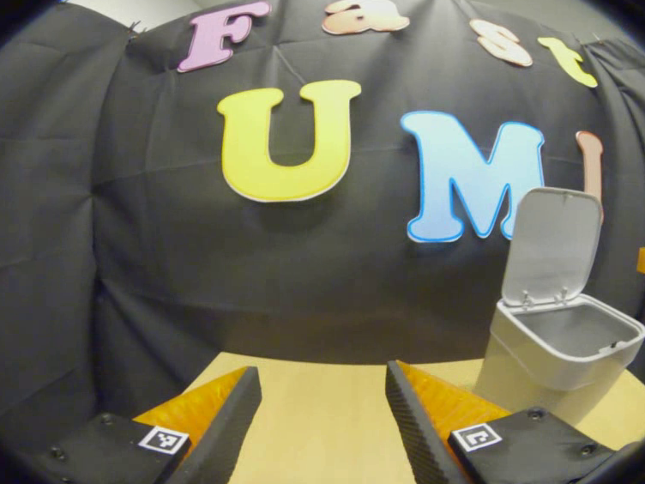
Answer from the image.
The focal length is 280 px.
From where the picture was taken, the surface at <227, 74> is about 61.2 cm away.
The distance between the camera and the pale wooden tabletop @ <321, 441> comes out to 38.4 cm.
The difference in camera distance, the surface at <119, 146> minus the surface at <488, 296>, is 9.5 cm.
